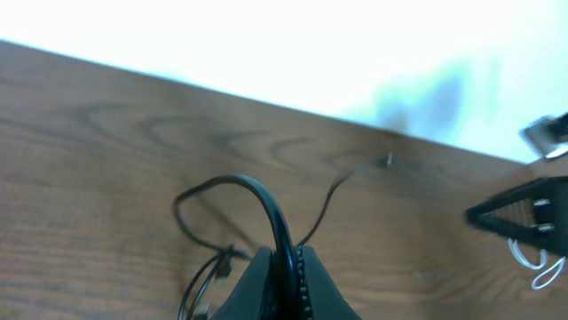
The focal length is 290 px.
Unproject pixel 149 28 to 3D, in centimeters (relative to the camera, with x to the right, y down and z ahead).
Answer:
(-19.2, -18.5, 40.1)

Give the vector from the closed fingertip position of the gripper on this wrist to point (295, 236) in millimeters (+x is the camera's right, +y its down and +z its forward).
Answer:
(14, 82, 348)

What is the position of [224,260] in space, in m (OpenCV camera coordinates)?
(-0.082, 0.134, 0.386)

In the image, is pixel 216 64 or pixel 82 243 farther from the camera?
pixel 216 64

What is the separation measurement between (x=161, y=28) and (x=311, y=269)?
17.00 inches

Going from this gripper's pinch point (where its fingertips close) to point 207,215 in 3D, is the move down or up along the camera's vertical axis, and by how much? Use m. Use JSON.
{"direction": "down", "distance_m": 0.044}

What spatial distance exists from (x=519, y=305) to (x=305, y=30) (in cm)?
65.4

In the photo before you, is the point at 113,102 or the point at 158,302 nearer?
the point at 158,302

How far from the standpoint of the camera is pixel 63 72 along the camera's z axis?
41.8 cm

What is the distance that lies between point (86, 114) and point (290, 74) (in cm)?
31.3

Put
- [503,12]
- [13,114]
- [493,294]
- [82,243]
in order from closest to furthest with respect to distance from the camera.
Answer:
[82,243] < [13,114] < [503,12] < [493,294]

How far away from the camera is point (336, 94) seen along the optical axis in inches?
21.32

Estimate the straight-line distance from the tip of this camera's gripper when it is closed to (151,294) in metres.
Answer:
0.313

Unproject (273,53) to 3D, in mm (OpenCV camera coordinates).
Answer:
(-20, -167, 451)

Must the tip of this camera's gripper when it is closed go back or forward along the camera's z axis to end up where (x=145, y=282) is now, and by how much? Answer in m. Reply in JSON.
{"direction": "forward", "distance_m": 0.243}

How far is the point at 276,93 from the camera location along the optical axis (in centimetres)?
53.1

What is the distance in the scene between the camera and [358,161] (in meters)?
0.570

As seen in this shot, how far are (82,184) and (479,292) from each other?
0.680 m

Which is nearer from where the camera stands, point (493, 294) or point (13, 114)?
point (13, 114)

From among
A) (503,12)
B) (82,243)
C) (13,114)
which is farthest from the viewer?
(503,12)

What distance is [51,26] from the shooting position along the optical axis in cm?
39.1

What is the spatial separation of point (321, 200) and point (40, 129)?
41.4cm

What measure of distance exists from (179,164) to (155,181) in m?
0.042

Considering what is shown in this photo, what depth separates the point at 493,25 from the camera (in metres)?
0.425

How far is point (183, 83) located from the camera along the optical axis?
0.493 meters

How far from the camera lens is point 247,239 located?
411 mm

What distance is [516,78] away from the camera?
0.525m
